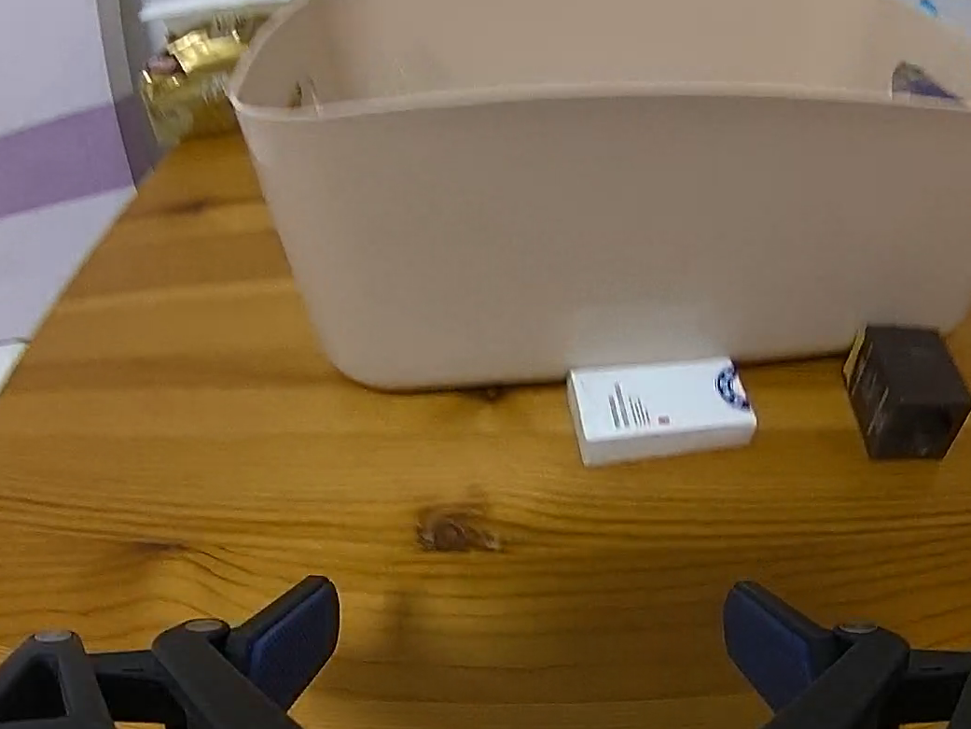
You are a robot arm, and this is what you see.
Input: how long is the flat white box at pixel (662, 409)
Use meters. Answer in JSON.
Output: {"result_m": 0.061}
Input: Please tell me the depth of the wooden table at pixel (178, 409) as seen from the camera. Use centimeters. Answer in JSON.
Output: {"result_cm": 25.7}
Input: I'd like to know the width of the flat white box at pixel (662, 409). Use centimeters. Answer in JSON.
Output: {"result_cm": 3.3}
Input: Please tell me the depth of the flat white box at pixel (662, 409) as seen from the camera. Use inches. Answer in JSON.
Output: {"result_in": 9.0}
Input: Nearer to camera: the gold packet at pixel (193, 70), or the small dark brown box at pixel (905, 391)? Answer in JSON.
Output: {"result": "small dark brown box"}
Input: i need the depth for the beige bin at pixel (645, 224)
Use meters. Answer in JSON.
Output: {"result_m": 0.194}
